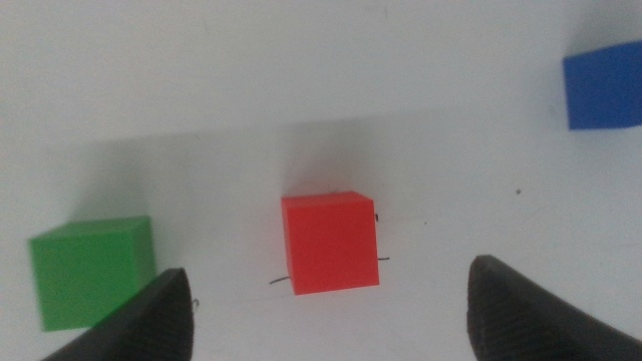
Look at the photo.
how far do I still have to push forward to be even with the blue cube at (x=602, y=84)
Report lengths in centimeters. Leave out the unit.
20.0
Are the gripper fingertips closer than 6.9 cm to the green cube at (x=93, y=271)?
no
What side-to-side motion aligns the claw with the blue cube at (x=602, y=84)? Report lengths in centimeters.
right: 18.0
how far to the red cube at (x=330, y=241) from the fingertips
Report lengths in centimeters. Leave out the unit.
11.9
